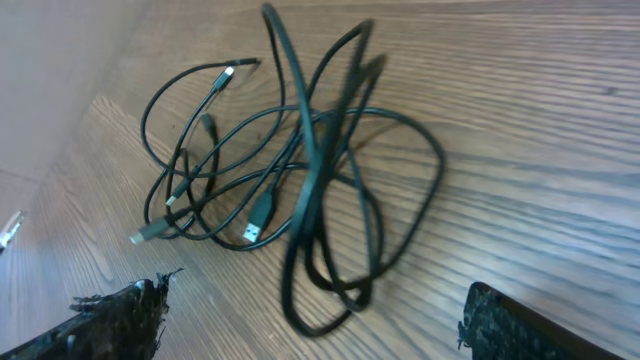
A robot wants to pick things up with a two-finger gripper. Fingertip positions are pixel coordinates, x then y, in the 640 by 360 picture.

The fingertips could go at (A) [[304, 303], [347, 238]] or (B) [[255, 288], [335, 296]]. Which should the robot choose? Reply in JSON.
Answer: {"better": "A", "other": "finger_hits_object"}

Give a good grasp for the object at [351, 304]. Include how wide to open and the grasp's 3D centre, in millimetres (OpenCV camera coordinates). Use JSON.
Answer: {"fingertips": [[302, 277], [365, 275]], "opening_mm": 36, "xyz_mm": [7, 47, 156]}

